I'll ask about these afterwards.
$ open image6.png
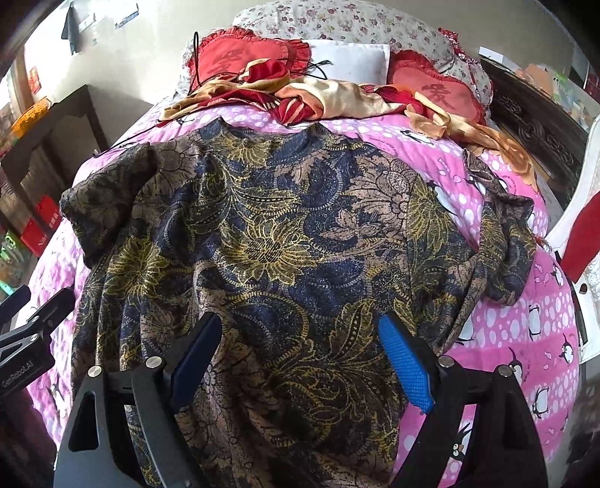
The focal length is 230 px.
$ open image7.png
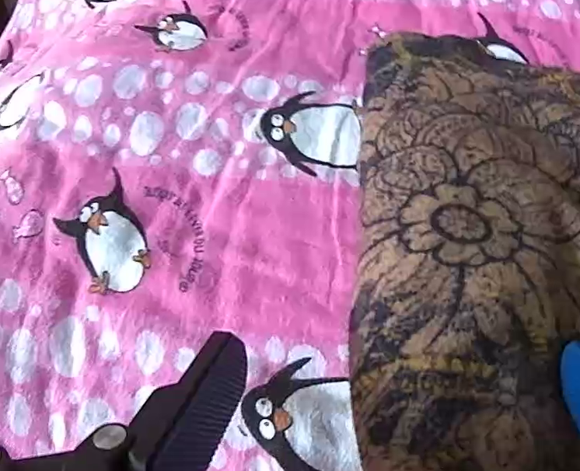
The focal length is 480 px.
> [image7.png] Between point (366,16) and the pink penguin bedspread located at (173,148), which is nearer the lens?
the pink penguin bedspread located at (173,148)
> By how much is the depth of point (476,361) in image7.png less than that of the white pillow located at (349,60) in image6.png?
42.1 cm
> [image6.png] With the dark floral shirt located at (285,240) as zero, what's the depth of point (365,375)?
about -6.6 cm
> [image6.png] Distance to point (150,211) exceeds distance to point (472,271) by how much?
about 6.8 cm
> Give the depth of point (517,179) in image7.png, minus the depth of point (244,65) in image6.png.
-37.9 cm
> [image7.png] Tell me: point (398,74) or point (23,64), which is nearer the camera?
point (398,74)
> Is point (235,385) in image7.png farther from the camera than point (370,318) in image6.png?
no
